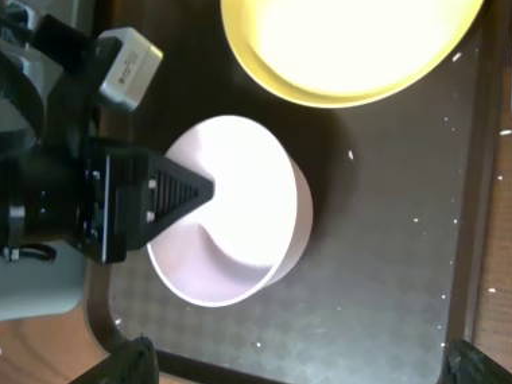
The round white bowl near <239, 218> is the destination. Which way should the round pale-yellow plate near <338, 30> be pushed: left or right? Left
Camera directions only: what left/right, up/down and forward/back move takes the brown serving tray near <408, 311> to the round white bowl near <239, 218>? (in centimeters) 11.6 cm left / 6.1 cm up / 4.0 cm forward
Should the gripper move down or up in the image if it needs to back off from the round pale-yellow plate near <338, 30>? Down
